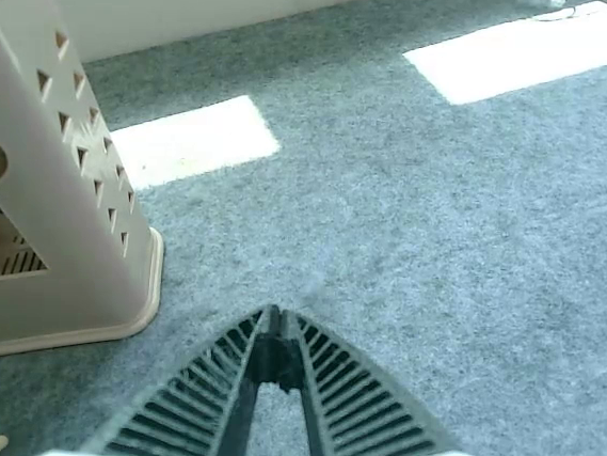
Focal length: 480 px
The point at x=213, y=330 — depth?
It's about 9.5 in away.
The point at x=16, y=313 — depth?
It's about 8.5 in away.
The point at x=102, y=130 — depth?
It's about 8.4 in away.
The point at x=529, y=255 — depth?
It's about 10.3 in away.
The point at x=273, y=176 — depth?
It's about 12.4 in away.
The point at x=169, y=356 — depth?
It's about 9.2 in away.
